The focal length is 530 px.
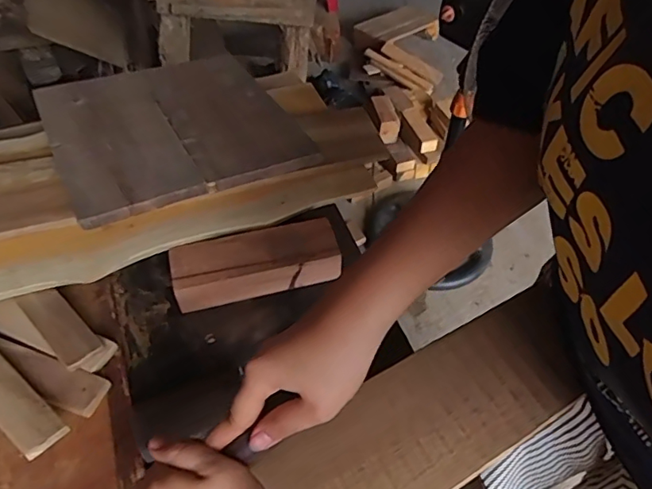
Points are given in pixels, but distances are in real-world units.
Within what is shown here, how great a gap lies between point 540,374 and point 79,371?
44.4cm

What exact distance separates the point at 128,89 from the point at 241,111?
0.153 metres

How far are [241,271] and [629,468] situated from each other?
0.408 metres

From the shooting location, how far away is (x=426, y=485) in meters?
0.445

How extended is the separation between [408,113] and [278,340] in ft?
5.383

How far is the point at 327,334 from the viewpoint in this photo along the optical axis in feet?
1.171

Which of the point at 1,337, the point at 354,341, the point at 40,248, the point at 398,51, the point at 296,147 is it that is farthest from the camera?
the point at 398,51

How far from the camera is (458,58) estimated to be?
240.1cm

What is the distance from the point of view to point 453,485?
444mm

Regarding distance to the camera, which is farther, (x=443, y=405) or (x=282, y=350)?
(x=443, y=405)

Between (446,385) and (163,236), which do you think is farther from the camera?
(163,236)

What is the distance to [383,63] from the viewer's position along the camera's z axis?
2250 millimetres

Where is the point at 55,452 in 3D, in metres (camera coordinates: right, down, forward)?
(-0.230, 0.178, 0.470)

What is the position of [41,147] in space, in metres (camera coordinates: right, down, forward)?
(-0.334, -0.115, 0.650)

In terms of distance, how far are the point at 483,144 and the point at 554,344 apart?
0.859ft

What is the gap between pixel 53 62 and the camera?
1641 mm

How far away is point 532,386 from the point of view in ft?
1.648

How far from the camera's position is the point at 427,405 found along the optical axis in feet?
1.618

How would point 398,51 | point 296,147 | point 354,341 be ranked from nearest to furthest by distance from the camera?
point 354,341
point 296,147
point 398,51

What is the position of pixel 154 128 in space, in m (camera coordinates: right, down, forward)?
(-0.206, -0.139, 0.653)

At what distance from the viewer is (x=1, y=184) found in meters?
0.598

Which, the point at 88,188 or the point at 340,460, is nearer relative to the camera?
the point at 340,460

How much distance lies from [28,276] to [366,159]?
0.396m
